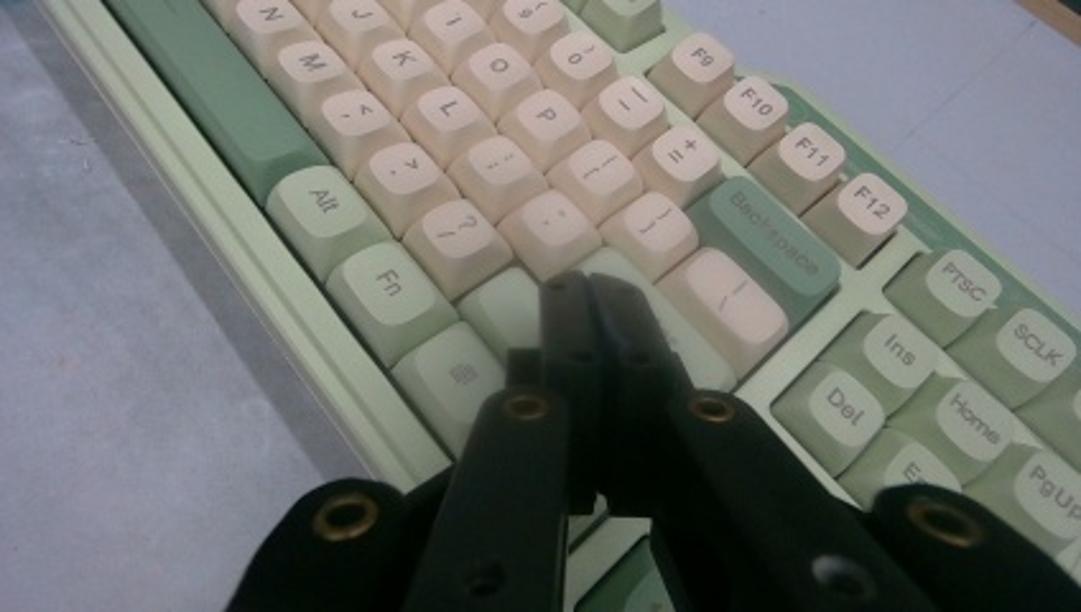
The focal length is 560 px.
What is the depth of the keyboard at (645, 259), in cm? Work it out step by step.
Real size ≈ 21.6 cm
Edges: (178, 200), (1068, 313)
Size in the image = √((1068 - 178)² + (313 - 200)²) = 897 px
Depth = focal length · real size / size in the image = 560 · 21.6 / 897 = 13.5 cm
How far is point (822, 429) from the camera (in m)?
0.111
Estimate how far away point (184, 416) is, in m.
0.116
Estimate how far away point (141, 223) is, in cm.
13.4
